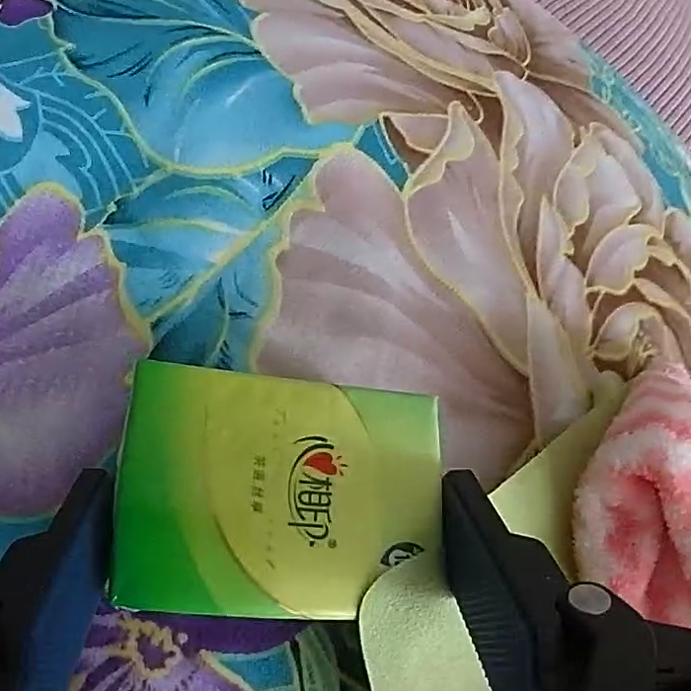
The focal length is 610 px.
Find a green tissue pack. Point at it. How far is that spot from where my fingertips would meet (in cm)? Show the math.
Where the fingertips would meet: at (270, 484), depth ≈ 13.1 cm
Green tissue pack: at (261, 495), depth ≈ 10.7 cm
Forward = object depth - fingertip depth = 10.7 - 13.1 = -2.4 cm
Right of the fingertips ≈ -0.2 cm
Down from the fingertips ≈ -0.4 cm
Total distance = √(forward² + right² + down²) = √((-2.4)² + (-0.2)² + (-0.4)²) = 2.4 cm
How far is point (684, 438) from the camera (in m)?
0.127
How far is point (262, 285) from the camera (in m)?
0.157
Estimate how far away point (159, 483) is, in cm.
10.6
